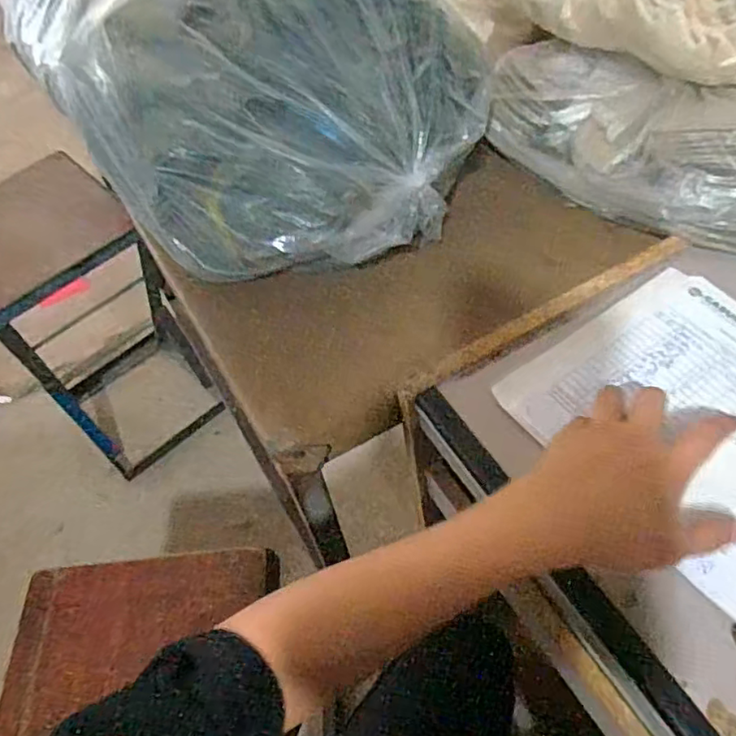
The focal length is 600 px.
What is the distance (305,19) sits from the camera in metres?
0.531

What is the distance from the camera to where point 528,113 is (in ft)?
2.228

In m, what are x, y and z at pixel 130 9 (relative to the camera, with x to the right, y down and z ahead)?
(-0.185, -0.275, 0.556)

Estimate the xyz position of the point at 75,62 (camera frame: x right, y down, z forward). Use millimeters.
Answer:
(-241, -245, 580)

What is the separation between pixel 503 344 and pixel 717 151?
233 mm

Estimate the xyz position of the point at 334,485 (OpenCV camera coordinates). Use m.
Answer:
(-0.074, 0.296, 1.422)

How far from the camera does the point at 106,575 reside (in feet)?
2.417

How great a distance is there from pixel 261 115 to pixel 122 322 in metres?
1.185

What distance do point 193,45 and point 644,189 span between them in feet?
1.290

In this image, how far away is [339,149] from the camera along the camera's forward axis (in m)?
0.519

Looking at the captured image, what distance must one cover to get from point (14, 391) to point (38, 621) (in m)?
1.228

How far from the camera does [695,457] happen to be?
13.73 inches

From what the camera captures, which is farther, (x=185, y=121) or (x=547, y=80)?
(x=547, y=80)

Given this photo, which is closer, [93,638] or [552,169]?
[552,169]

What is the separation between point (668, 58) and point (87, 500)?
4.328 ft

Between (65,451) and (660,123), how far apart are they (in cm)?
131.7

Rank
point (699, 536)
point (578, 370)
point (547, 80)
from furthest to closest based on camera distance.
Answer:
1. point (547, 80)
2. point (578, 370)
3. point (699, 536)

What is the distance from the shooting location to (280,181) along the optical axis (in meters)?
0.518

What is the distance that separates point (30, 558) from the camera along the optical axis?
1283mm

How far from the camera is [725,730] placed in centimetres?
30.0

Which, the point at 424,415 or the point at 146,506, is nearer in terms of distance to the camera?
the point at 424,415

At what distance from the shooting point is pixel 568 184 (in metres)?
0.608

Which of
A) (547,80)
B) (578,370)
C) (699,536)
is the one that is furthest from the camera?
(547,80)
